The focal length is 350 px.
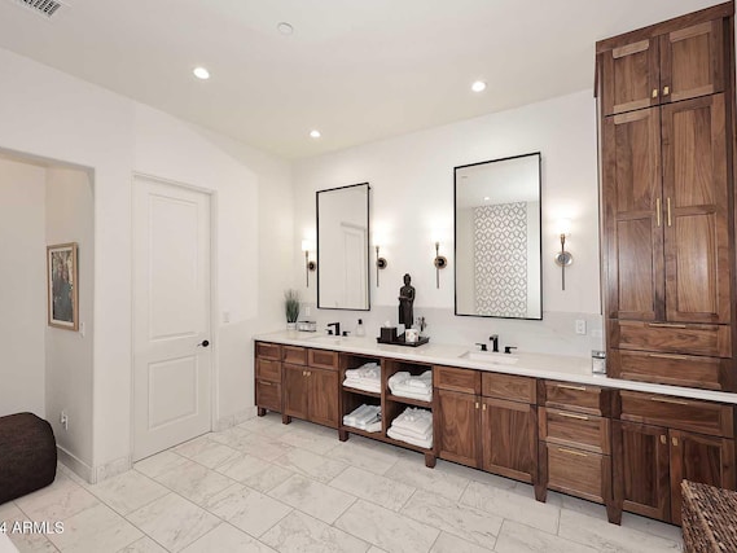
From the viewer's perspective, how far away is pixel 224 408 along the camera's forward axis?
3748 mm

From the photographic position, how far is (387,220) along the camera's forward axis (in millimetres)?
3836

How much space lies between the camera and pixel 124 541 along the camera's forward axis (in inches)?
85.2

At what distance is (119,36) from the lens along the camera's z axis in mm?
2301

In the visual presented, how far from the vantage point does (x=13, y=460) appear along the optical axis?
2595mm

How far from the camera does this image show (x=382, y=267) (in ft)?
12.7

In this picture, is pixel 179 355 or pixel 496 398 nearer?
pixel 496 398

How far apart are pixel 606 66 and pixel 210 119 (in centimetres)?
334

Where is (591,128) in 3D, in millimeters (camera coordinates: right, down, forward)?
(1828, -1206, 2755)

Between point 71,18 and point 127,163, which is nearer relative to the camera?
point 71,18

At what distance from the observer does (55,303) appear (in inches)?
131

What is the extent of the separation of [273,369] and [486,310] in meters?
2.36

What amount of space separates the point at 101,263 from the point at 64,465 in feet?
5.86

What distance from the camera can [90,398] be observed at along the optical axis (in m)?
2.87

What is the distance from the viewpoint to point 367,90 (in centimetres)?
286

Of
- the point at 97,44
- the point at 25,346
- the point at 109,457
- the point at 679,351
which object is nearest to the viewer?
the point at 679,351

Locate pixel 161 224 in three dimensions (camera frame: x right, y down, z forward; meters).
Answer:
(-1.92, -0.48, 3.34)

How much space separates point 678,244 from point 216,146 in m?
4.02

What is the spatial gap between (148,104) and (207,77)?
83 cm

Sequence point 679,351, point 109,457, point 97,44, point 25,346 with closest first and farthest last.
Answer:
point 679,351 → point 97,44 → point 109,457 → point 25,346

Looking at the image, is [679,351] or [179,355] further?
[179,355]

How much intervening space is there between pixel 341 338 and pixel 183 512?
6.38 ft

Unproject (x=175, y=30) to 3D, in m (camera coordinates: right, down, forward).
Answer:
(-1.19, -1.53, 2.23)
